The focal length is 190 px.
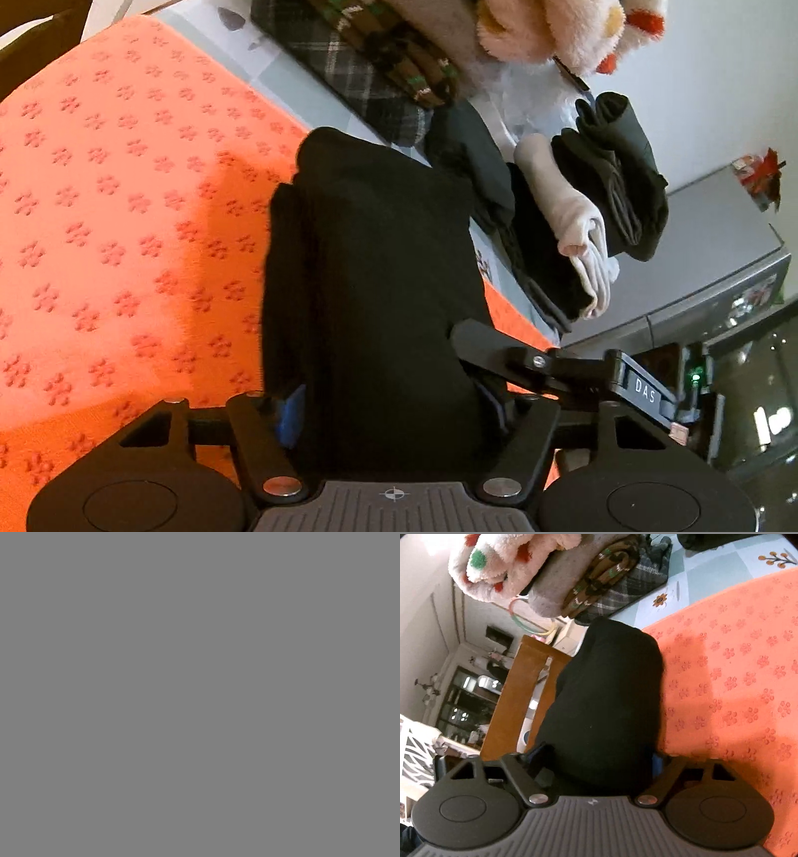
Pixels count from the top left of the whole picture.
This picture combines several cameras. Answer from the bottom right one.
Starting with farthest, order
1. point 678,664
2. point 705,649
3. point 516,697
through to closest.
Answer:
1. point 516,697
2. point 678,664
3. point 705,649

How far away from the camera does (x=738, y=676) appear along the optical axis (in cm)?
11.4

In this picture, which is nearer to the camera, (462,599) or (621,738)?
(621,738)

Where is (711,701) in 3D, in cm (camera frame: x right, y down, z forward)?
(9.5, 0.1, 12.9)

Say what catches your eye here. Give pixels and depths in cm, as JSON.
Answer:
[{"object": "orange mat", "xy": [736, 683], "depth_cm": 11.4}, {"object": "wooden chair", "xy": [524, 693], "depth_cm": 52.4}]

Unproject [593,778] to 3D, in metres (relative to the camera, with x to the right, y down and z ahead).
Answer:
(-0.001, 0.047, 0.106)

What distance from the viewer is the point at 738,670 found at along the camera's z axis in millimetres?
115

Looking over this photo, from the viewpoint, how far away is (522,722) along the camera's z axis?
501mm

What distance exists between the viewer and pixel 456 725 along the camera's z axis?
3.464 metres

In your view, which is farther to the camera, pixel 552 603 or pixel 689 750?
pixel 552 603

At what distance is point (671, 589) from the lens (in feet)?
0.737

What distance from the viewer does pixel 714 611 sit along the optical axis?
0.489 ft

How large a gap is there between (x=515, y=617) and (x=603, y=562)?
3023 millimetres

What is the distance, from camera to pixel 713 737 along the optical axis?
0.385 ft

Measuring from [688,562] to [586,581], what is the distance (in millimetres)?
181

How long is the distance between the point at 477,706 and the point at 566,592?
4518mm

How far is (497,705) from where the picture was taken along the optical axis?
0.482 metres

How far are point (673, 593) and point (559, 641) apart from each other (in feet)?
8.505
